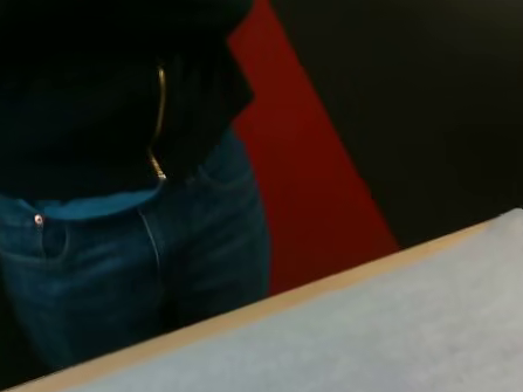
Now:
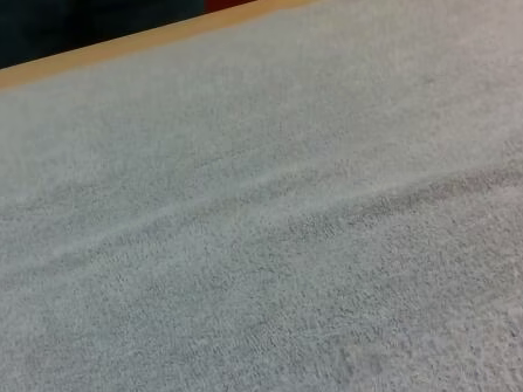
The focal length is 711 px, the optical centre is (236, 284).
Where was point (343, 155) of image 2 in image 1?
out of view
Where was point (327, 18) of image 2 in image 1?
[367, 296]
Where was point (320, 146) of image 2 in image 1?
out of view
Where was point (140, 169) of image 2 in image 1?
out of view
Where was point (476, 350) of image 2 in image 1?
out of view
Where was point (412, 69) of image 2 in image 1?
[440, 339]
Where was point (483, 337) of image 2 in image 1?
out of view
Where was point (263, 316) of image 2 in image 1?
out of view
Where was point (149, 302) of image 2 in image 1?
out of view
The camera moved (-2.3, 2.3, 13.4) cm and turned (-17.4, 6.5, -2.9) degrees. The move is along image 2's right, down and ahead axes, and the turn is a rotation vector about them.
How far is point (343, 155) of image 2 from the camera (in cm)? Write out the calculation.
Same point in image 1: out of view, so can't triangulate
Depth by eye ~ 54.4 cm
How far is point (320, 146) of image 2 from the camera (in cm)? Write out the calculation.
Same point in image 1: out of view, so can't triangulate
Depth by eye ~ 55.4 cm
